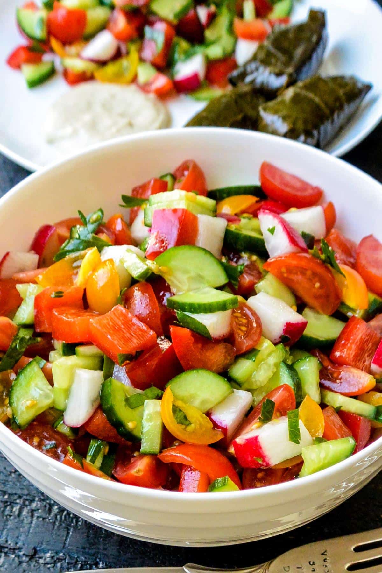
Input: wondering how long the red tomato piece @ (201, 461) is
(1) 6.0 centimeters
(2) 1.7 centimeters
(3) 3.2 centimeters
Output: 3
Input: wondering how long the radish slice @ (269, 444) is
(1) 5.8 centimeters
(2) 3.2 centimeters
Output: 2
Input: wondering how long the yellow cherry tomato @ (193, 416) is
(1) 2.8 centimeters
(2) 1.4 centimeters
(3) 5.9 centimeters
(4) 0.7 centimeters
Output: 1
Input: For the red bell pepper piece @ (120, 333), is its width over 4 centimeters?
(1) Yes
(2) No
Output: 2
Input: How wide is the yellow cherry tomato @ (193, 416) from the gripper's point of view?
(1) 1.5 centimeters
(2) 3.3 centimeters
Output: 1
